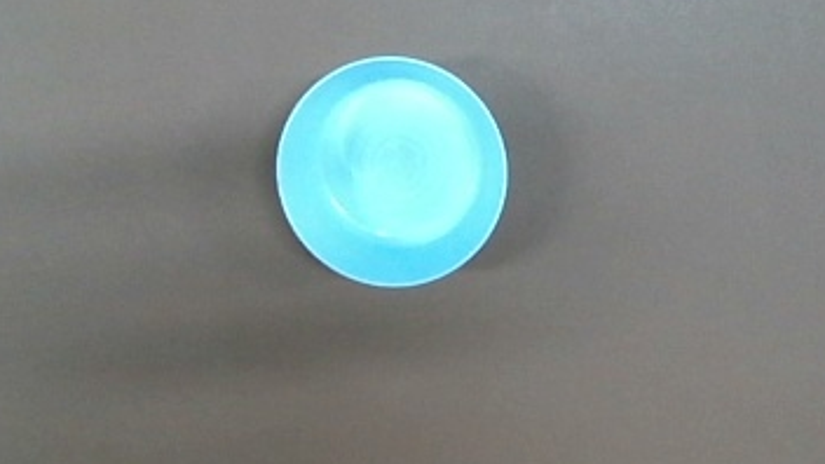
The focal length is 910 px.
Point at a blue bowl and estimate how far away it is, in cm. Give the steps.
Pixel: (392, 148)
Endpoints: (311, 89), (475, 253)
Size in the image = √((475 − 311)² + (253 − 89)²) = 232 px
True size ≈ 12.4 cm
Distance from the camera = focal length × true size ÷ size in the image = 910 × 12.4 ÷ 232 = 48.6 cm
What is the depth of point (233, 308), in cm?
53.9
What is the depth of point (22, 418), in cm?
56.4
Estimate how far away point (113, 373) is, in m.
0.554
